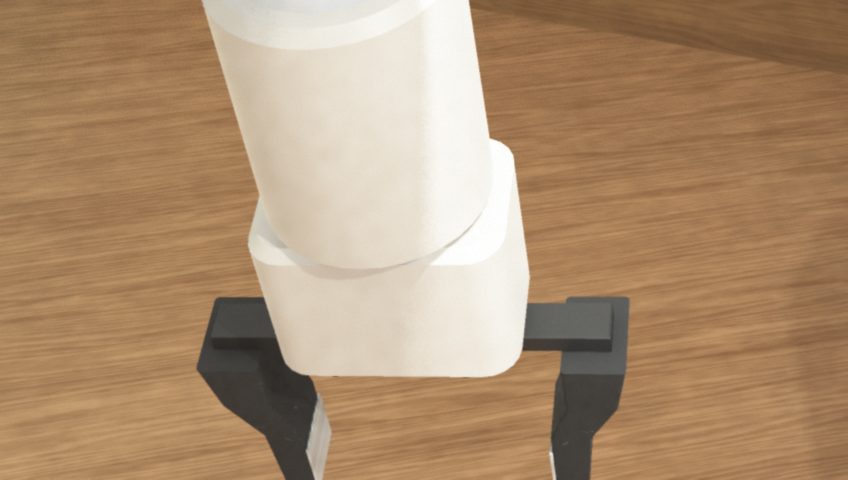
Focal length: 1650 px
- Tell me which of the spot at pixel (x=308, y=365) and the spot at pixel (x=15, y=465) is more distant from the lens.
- The spot at pixel (x=15, y=465)
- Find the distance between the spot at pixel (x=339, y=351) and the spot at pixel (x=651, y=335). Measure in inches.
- Around 80.8 in
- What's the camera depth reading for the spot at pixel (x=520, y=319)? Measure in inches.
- Around 16.3 in
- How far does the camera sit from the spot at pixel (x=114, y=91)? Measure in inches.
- Around 129.5 in
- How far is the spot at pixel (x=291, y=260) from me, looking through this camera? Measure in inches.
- Around 15.4 in
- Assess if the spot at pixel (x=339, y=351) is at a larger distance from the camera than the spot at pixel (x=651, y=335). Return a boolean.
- False
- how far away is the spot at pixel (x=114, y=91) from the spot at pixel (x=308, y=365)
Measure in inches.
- Around 116.1 in
